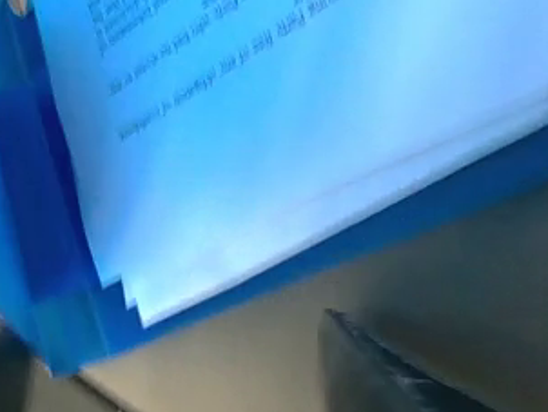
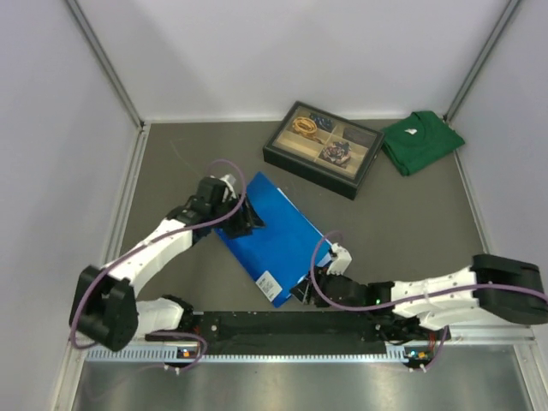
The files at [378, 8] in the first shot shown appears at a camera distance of 14.3 centimetres.
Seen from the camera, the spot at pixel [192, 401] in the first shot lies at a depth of 18.4 centimetres.
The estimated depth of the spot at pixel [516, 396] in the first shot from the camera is 13.3 centimetres.
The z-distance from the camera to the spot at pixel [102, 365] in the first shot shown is 20.6 centimetres.
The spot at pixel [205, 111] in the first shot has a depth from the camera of 17.1 centimetres.
